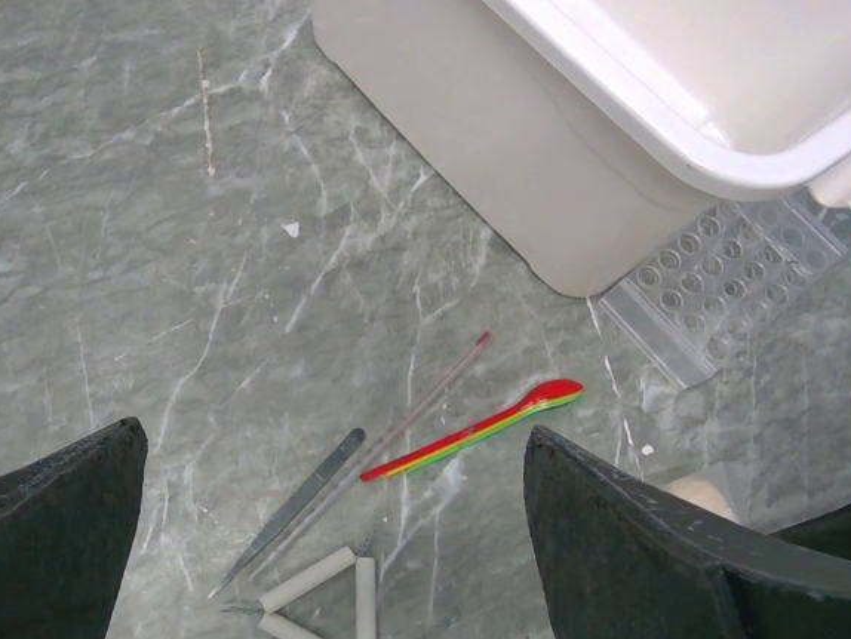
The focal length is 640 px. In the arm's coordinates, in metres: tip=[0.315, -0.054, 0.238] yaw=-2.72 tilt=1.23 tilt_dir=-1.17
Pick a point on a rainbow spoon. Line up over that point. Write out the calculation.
Rainbow spoon: at (552, 393)
Going straight down, the gripper lands at: (322, 525)
Error right in the picture ≈ 0.135 m
Error up in the picture ≈ 0.079 m
Picture right, in the arm's axes = (cos(yaw), sin(yaw)) = (cos(-2.72), sin(-2.72)) = (-0.912, -0.409)
Picture up, in the arm's axes = (-sin(yaw), cos(yaw)) = (0.409, -0.912)
Move = error right · picture right + error up · picture up = 0.135 · (-0.912, -0.409) + 0.079 · (0.409, -0.912) = (-0.091, -0.127) m
Goal = tip + move = (0.315, -0.054) + (-0.091, -0.127) = (0.224, -0.181) m
Distance to move = √((-0.091)² + (-0.127)²) = 0.156 m
Lined up before the move (within 0.02 m)? 0.156 ≥ 0.02, so no
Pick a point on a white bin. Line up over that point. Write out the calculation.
White bin: at (604, 114)
Going straight down, the gripper lands at: (322, 525)
Error right in the picture ≈ 0.113 m
Error up in the picture ≈ 0.156 m
Picture right, in the arm's axes = (cos(yaw), sin(yaw)) = (cos(-2.72), sin(-2.72)) = (-0.912, -0.409)
Picture up, in the arm's axes = (-sin(yaw), cos(yaw)) = (0.409, -0.912)
Move = error right · picture right + error up · picture up = 0.113 · (-0.912, -0.409) + 0.156 · (0.409, -0.912) = (-0.039, -0.188) m
Goal = tip + move = (0.315, -0.054) + (-0.039, -0.188) = (0.276, -0.242) m
Distance to move = √((-0.039)² + (-0.188)²) = 0.192 m
Lined up before the move (within 0.02 m)? 0.192 ≥ 0.02, so no
